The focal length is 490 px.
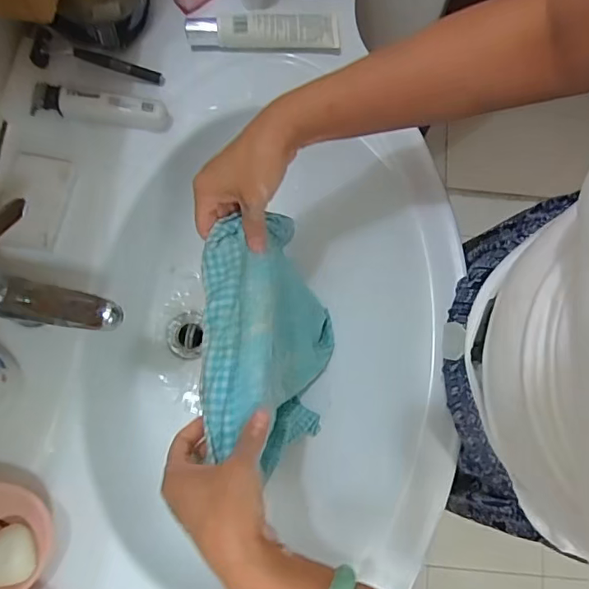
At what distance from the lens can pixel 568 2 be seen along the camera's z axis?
30.7cm

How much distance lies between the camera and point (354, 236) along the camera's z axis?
61.8cm

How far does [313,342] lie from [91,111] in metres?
0.369

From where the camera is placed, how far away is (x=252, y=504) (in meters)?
0.345

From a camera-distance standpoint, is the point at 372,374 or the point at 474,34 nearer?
the point at 474,34

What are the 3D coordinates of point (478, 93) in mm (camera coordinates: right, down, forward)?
(139, -152, 364)

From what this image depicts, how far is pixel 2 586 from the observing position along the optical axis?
44.1 cm

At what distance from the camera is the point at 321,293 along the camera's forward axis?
2.129 ft

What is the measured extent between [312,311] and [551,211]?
0.940 feet

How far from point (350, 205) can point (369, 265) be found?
79mm

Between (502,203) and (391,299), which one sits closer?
(391,299)

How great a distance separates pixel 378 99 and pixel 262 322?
214 millimetres

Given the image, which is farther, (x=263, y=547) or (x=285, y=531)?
(x=285, y=531)

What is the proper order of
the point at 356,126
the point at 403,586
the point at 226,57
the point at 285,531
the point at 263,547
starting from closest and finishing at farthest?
the point at 263,547, the point at 356,126, the point at 403,586, the point at 285,531, the point at 226,57

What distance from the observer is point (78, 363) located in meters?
0.569

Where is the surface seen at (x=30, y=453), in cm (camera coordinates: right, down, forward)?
(-26.4, 15.9, 50.3)

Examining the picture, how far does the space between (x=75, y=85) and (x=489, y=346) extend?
0.527 meters

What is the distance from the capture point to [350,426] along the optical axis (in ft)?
1.927

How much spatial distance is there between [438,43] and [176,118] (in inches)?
13.43

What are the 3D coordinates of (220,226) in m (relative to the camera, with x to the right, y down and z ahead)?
(-0.068, -0.062, 0.450)

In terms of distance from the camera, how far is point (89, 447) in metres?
0.542

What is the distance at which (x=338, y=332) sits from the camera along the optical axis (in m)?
0.631

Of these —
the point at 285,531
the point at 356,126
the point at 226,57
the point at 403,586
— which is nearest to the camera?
the point at 356,126
